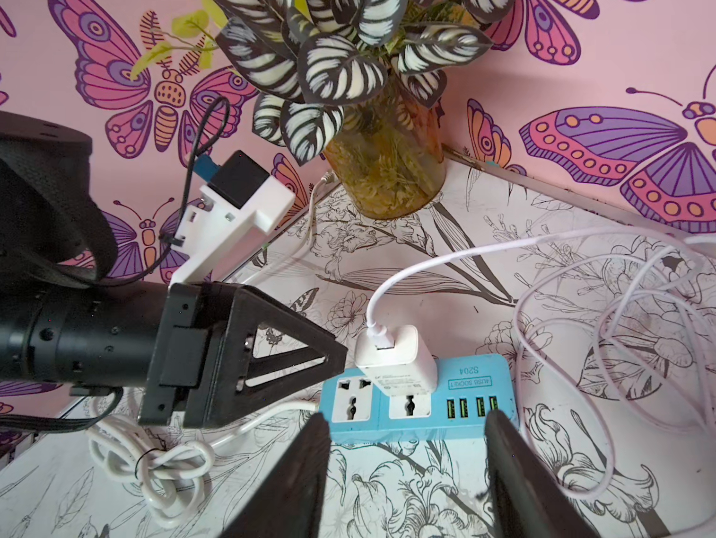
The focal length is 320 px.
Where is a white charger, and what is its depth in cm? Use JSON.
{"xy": [399, 367], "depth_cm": 21.1}
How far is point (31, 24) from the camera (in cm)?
31.4
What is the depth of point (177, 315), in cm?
15.7
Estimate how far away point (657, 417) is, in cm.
22.1
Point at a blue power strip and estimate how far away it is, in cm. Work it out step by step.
Pixel: (367, 416)
Edges: (321, 411), (513, 393)
Size in pixels = √((513 - 321)² + (411 - 393)²) = 193 px
Actual size ≈ 15.4 cm
Distance from the camera = focal length · actual size / size in pixels = 320 · 15.4 / 193 = 25.5 cm
